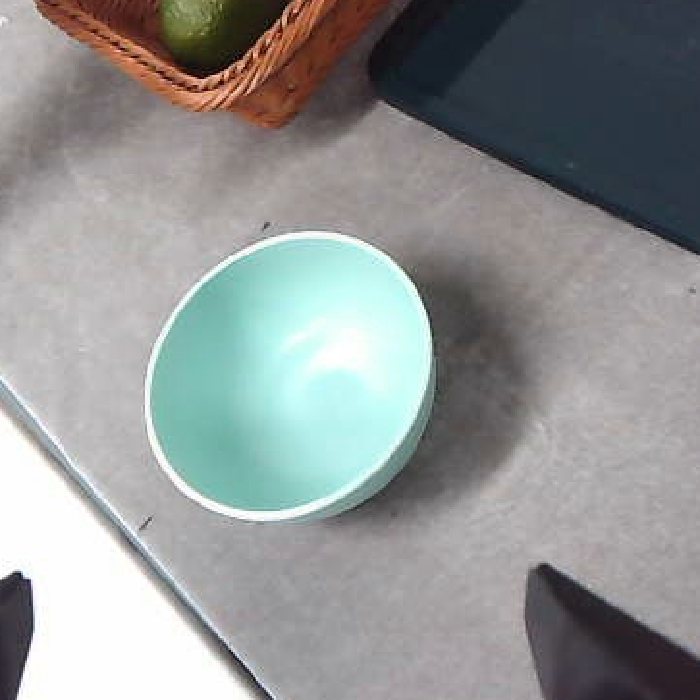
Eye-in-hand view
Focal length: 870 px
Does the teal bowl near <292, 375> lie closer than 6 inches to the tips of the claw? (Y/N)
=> N
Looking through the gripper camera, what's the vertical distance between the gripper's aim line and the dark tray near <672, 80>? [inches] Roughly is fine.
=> Up by 2 inches
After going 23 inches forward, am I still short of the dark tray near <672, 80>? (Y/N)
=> N
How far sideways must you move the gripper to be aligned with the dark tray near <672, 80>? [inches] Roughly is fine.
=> Right by 6 inches
